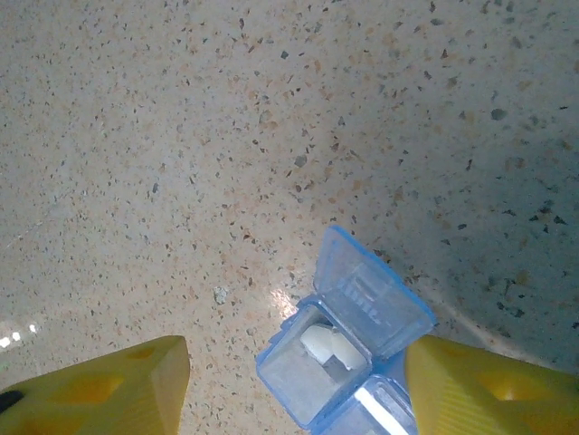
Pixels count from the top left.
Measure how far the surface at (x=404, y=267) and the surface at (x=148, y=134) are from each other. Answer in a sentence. The Euclidean distance from the surface at (x=404, y=267) to the surface at (x=148, y=134) measures 5 in.
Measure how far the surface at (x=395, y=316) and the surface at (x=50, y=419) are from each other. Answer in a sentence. The Euclidean distance from the surface at (x=395, y=316) to the surface at (x=50, y=419) measures 3 in.
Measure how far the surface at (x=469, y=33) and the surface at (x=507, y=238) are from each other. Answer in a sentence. The Euclidean distance from the surface at (x=469, y=33) to the surface at (x=507, y=238) measures 2 in.
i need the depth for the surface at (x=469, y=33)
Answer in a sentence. The z-distance from the camera to the surface at (x=469, y=33) is 4 in.
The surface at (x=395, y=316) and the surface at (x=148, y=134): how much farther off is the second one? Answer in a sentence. The depth of the surface at (x=148, y=134) minus the depth of the surface at (x=395, y=316) comes out to 3 in.
